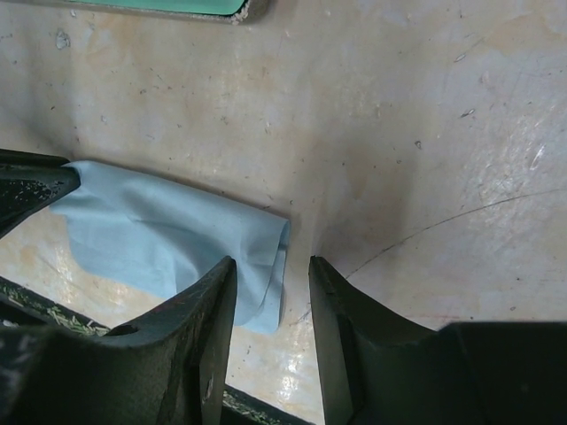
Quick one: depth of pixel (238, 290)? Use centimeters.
16.6 cm

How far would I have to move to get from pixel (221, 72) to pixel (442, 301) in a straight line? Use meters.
0.127 m

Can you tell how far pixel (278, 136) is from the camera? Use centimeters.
13.8 cm

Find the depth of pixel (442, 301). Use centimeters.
13.8 cm

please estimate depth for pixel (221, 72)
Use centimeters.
13.7 cm

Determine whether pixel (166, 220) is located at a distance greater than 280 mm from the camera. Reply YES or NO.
NO

